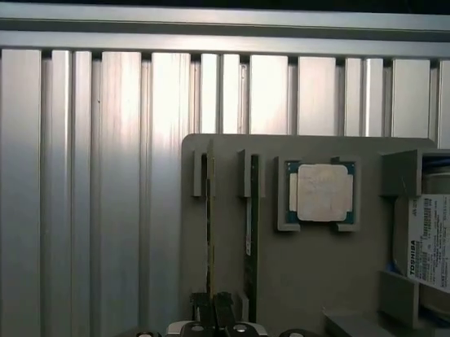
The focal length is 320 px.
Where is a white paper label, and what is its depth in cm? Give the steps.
Position in the image: (429, 213)
Endpoints: (428, 194), (428, 285)
Apparent span = 285 - 194 = 91 px
Real span ~ 6.1 cm
Distance from the camera = focal length * real span / apparent span = 320 * 6.1 / 91 = 21.5 cm
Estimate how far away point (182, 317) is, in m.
0.257
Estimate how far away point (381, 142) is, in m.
0.257
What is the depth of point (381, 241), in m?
0.256
